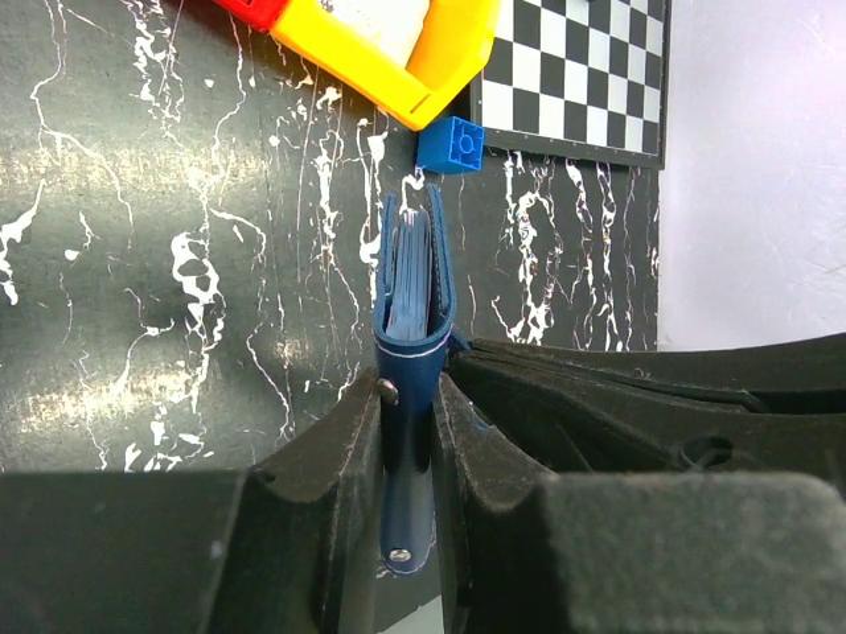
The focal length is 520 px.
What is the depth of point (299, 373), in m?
0.362
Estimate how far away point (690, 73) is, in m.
0.602
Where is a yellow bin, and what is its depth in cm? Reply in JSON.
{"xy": [456, 38], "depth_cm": 34.8}
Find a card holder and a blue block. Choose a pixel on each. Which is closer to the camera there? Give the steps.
Card holder: at (415, 289), depth ~ 12.0 cm
Blue block: at (451, 141), depth ~ 37.0 cm
Comparison: 12.0 < 37.0
Answer: card holder
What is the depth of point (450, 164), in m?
0.381
